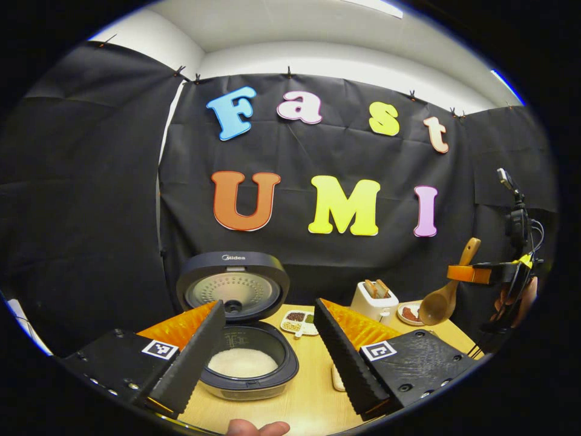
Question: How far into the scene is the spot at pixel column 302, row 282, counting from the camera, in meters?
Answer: About 0.85 m from the camera.

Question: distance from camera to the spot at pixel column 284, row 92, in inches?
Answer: Looks like 32 in.

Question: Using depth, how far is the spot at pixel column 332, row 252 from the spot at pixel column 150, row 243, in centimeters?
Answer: Roughly 86 cm.

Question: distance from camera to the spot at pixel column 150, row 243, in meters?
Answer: Close to 0.73 m.

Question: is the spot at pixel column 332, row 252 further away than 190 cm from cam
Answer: Nope.

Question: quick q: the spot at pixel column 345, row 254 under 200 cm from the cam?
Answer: Yep.

